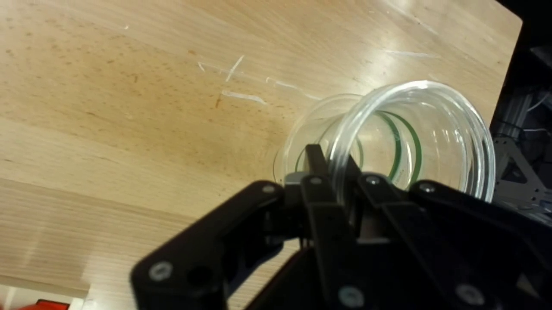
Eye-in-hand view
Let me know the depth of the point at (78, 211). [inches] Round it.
10 in.
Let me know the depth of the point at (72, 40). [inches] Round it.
9 in.
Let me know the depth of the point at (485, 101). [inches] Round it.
16 in.
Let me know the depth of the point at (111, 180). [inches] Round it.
10 in.
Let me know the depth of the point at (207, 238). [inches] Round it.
4 in.
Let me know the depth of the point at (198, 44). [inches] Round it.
10 in.
